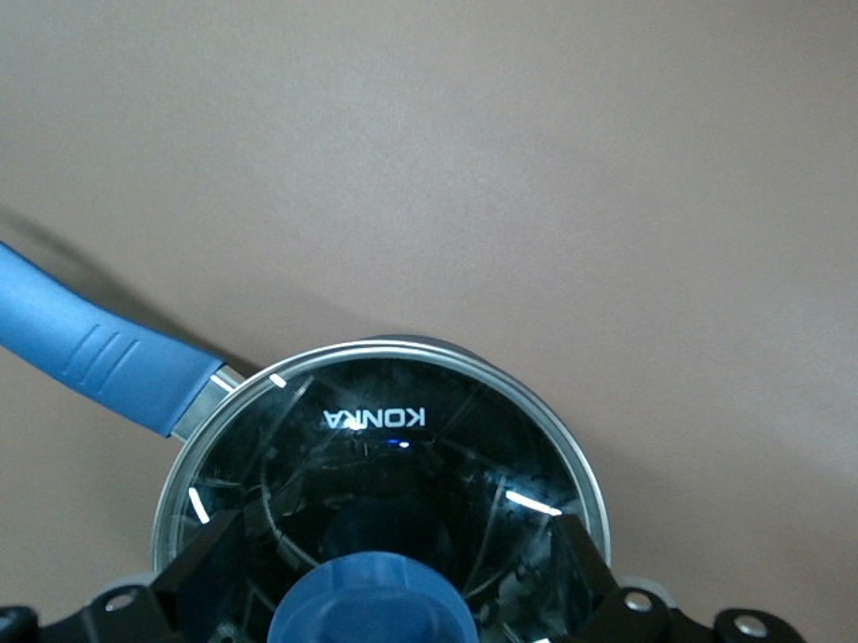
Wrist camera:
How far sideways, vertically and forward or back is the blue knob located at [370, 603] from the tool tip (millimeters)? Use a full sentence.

Relative to the jaws and in their own frame, the blue knob located at [370, 603] is 8 mm left, 16 mm down and 17 mm back.

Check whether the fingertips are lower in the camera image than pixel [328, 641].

No.

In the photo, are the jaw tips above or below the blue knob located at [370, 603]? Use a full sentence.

In the photo, the jaw tips are above the blue knob located at [370, 603].

